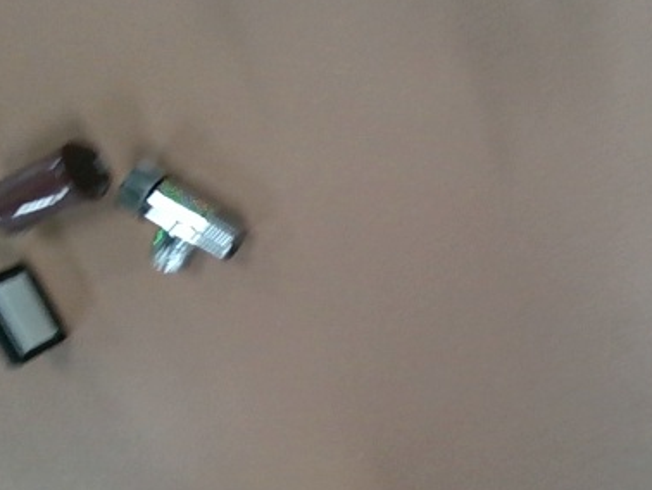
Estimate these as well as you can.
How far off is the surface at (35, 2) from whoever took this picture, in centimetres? 33.2 centimetres
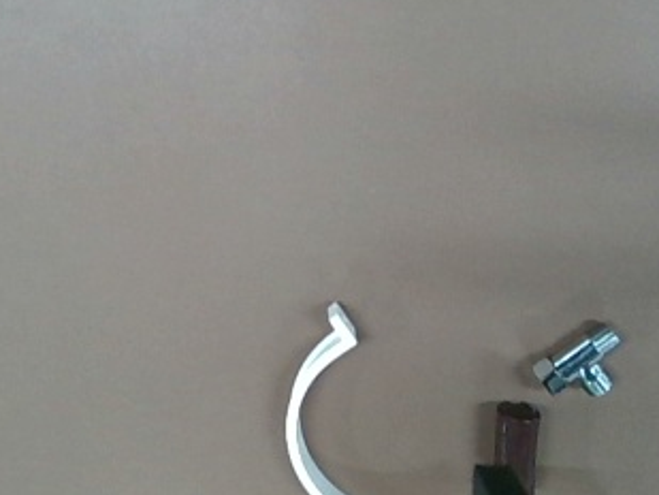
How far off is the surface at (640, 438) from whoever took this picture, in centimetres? 59.6 centimetres
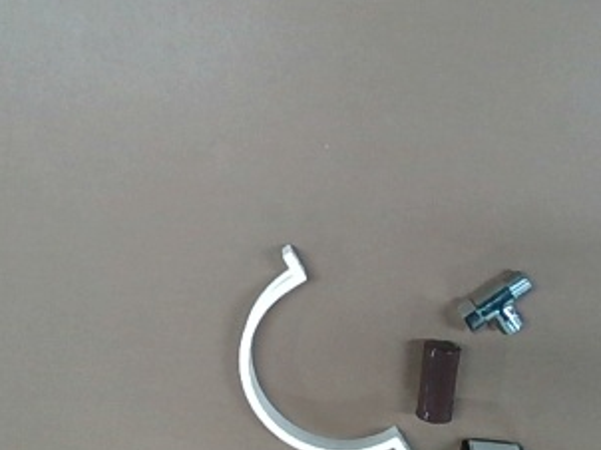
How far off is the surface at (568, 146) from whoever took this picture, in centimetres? 59.5 centimetres
